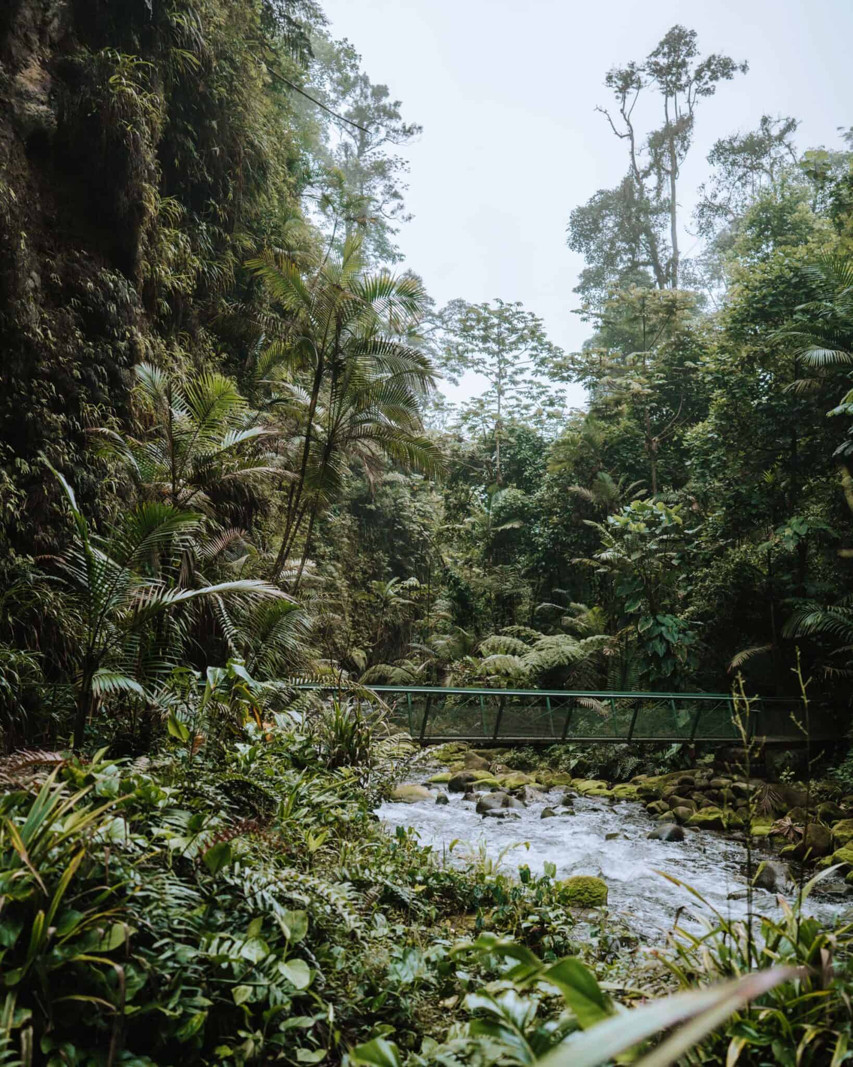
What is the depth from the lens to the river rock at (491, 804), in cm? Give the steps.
Opposite edges: (475, 804), (508, 804)
Real size parallel to the image plane ≈ 31.8 cm
Apparent size = 508 - 475 = 33 px
Focal length ≈ 660 px
Depth = focal length × real size / apparent size = 660 × 31.8 / 33 = 636.0 cm
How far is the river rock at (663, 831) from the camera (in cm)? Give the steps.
Opposite edges: (646, 835), (684, 835)
Real size parallel to the image plane ≈ 33.2 cm
Apparent size = 684 - 646 = 38 px
Depth = focal length × real size / apparent size = 660 × 33.2 / 38 = 576.6 cm
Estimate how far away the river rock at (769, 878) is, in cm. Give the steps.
Opposite edges: (753, 877), (788, 877)
Real size parallel to the image plane ≈ 25.1 cm
Apparent size = 788 - 753 = 35 px
Depth = focal length × real size / apparent size = 660 × 25.1 / 35 = 473.3 cm
